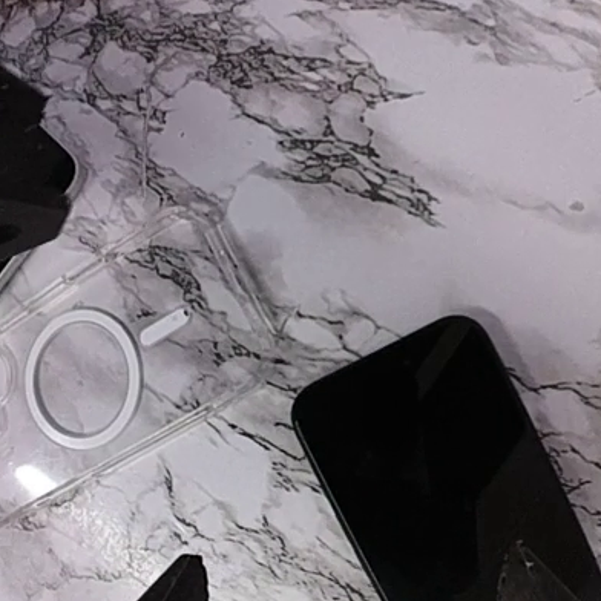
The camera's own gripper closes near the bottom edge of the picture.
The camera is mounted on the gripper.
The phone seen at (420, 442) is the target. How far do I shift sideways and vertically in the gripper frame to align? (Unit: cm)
2.2 centimeters to the right, then 2.2 centimeters down
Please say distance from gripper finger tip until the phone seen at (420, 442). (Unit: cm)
roughly 7.7 centimeters
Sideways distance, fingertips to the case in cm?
7.4 centimeters to the left
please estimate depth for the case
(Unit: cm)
roughly 18.8 centimeters
